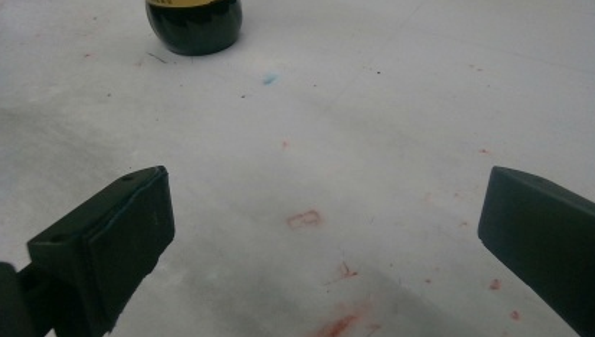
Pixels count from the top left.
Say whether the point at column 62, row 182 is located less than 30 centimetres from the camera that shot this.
yes
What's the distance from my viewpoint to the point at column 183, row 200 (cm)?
14.4 centimetres
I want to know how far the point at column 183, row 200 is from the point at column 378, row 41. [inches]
7.3 inches
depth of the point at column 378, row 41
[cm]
23.8 centimetres
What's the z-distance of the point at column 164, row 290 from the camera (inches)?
4.6 inches
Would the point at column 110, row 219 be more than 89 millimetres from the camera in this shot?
no
